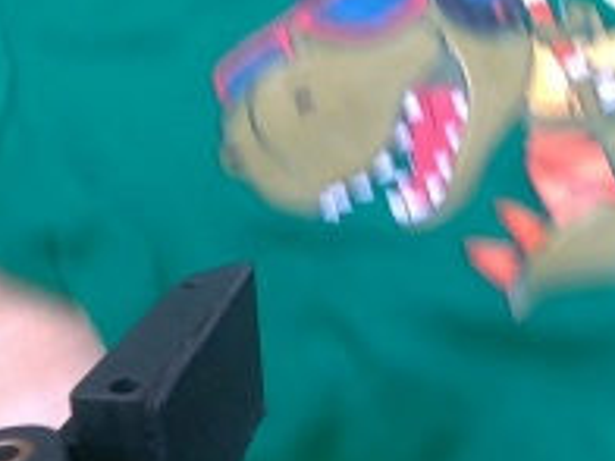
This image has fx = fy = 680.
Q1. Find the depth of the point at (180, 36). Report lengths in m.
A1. Around 0.210 metres

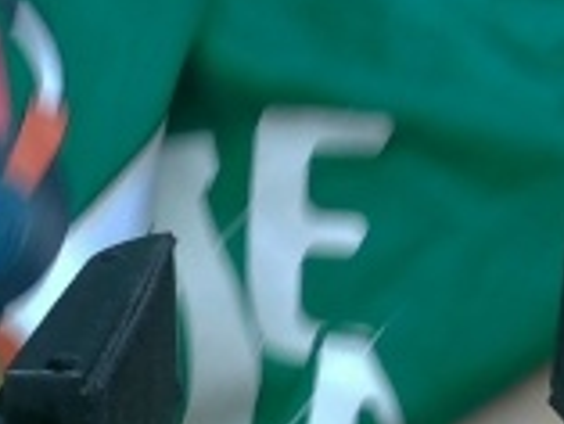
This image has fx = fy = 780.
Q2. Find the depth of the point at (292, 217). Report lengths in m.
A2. Around 0.181 metres

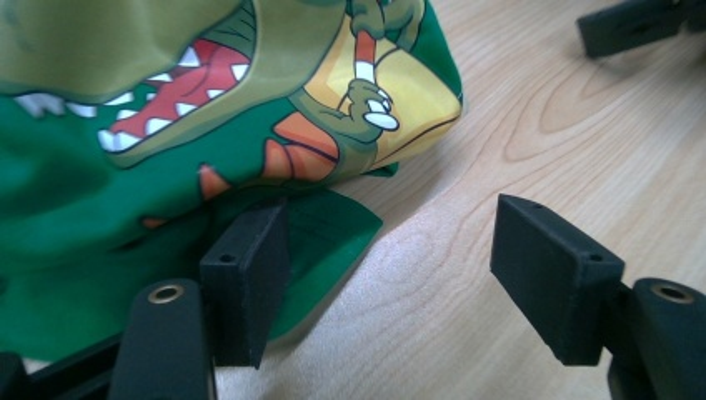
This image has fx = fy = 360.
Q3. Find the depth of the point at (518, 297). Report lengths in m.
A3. Around 0.087 metres

